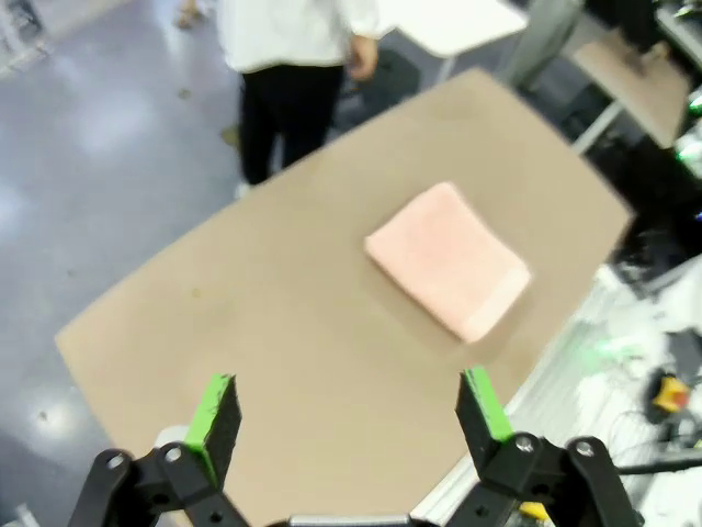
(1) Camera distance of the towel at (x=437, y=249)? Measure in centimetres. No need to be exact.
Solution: approx. 66 centimetres
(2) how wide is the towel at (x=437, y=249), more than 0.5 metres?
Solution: no
